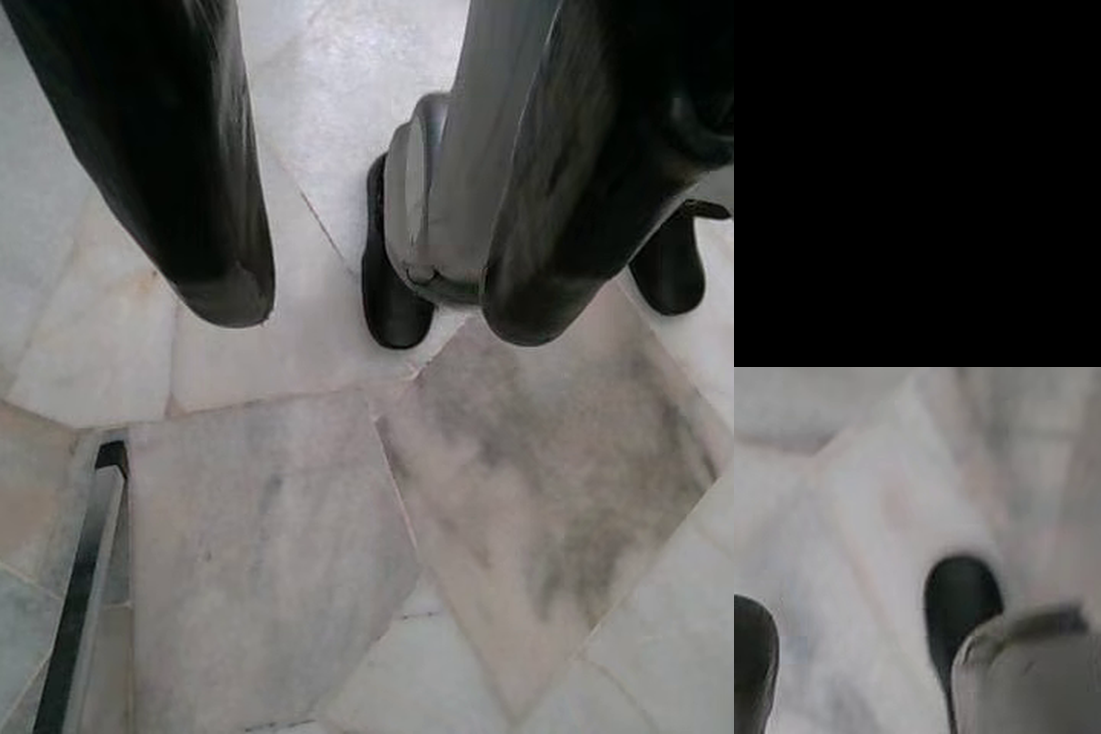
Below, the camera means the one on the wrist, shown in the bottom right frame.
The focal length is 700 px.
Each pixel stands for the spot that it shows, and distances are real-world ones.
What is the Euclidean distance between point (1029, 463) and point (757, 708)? 52.1 centimeters
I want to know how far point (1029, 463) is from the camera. 59.3 centimeters
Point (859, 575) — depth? 59.7 centimeters
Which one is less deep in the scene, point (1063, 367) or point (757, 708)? point (757, 708)
